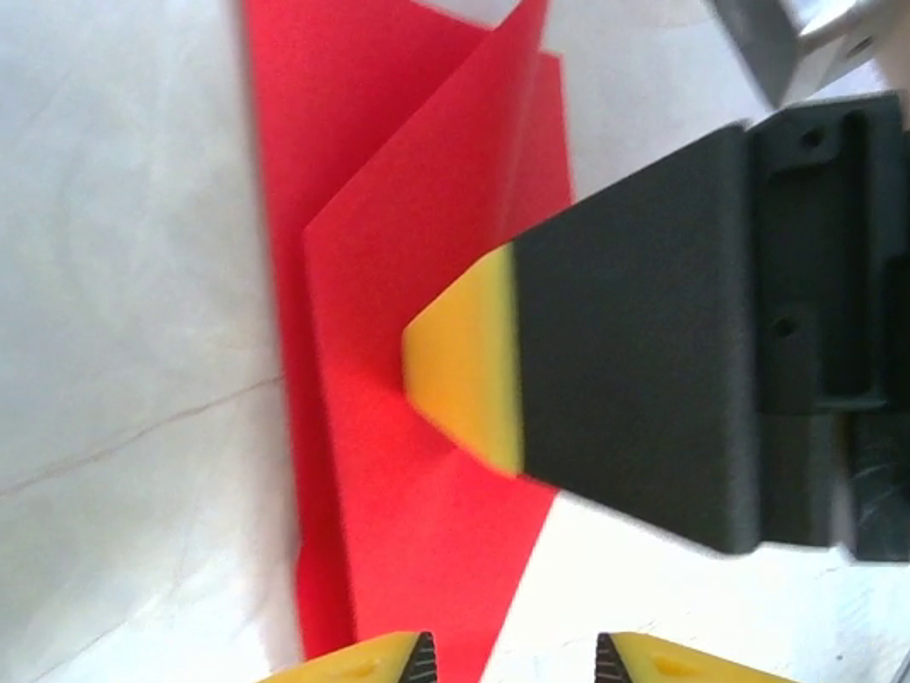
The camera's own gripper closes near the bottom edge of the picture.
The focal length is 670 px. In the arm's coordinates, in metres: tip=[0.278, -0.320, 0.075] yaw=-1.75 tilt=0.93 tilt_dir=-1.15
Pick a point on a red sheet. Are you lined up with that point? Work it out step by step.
Red sheet: pixel (407, 118)
Where the gripper would land if it went straight down: (299, 597)
Gap right in the picture ≈ 0.022 m
Gap up in the picture ≈ 0.101 m
Picture right, in the arm's axes = (cos(yaw), sin(yaw)) = (cos(-1.75), sin(-1.75)) = (-0.178, -0.984)
Picture up, in the arm's axes = (-sin(yaw), cos(yaw)) = (0.984, -0.178)
Move = gap right × picture right + gap up × picture up = 0.022 × (-0.178, -0.984) + 0.101 × (0.984, -0.178) = (0.095, -0.040) m
Goal = tip + move = (0.278, -0.320) + (0.095, -0.040) = (0.373, -0.360) m
Distance to move = √(0.095² + (-0.040)²) = 0.103 m
Lined up (within 0.02 m)? 0.103 ≥ 0.02, so no
